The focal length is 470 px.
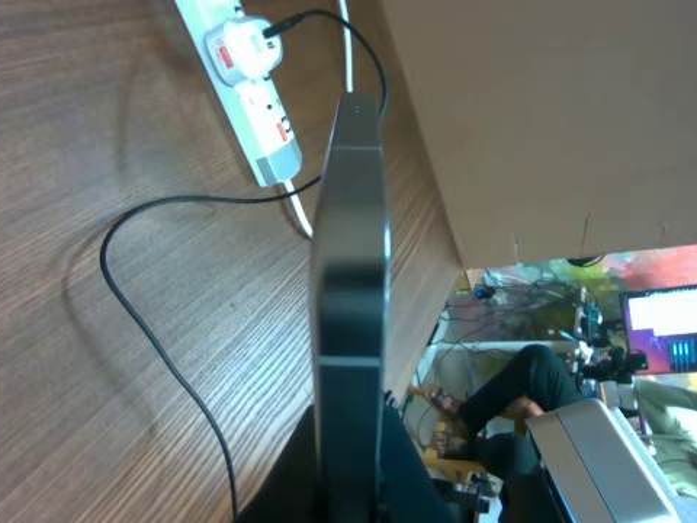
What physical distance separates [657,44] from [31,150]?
2.338 ft

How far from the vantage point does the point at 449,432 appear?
215.9cm

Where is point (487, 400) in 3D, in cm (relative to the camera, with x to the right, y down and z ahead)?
(60.2, 60.3, 203.3)

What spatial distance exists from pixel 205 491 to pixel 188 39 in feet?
1.281

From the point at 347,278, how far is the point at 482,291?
2816 millimetres

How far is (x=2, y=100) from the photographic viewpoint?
293 millimetres

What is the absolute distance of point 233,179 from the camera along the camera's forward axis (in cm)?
44.7

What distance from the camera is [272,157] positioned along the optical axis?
460 mm

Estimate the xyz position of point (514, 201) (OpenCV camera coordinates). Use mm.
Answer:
(289, -105, 817)

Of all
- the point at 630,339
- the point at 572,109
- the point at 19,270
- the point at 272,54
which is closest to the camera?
the point at 19,270

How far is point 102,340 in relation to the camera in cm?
33.2

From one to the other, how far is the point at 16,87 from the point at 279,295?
10.90 inches

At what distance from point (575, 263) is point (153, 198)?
2.423 m

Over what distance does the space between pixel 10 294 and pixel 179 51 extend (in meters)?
0.243

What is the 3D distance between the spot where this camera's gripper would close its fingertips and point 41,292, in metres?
0.286

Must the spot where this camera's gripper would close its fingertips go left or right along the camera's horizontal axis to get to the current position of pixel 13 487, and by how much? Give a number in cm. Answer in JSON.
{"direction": "left", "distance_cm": 20.0}

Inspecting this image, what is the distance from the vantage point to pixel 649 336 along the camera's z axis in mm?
2260

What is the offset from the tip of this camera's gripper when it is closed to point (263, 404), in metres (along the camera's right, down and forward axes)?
(-0.082, 0.105, 0.362)

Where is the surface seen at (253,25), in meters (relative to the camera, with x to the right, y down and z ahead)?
(-0.081, -0.201, 0.401)

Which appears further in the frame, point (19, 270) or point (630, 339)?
point (630, 339)

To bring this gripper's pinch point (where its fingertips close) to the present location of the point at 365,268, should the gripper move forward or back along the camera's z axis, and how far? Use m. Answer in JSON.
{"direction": "back", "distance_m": 0.043}

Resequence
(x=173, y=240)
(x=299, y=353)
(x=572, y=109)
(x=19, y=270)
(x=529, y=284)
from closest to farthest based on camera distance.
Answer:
(x=19, y=270) → (x=173, y=240) → (x=299, y=353) → (x=572, y=109) → (x=529, y=284)

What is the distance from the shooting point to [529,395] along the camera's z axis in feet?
6.090

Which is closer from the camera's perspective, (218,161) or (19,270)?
(19,270)

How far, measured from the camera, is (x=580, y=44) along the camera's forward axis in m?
0.646

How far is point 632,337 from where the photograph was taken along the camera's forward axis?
2.292m
